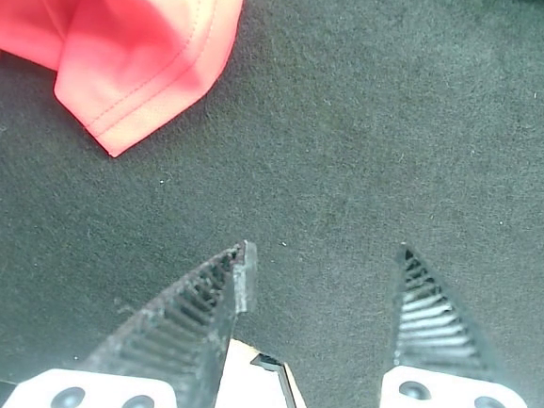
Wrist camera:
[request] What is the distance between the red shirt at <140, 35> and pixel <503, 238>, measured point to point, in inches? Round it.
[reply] 8 inches.
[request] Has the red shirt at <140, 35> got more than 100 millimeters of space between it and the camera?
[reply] Yep.
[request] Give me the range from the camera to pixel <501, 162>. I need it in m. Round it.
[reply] 0.21 meters.
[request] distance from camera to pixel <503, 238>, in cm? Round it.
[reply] 22 centimeters.
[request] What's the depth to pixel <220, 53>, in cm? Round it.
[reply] 17 centimeters.
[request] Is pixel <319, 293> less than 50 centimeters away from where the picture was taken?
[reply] Yep.
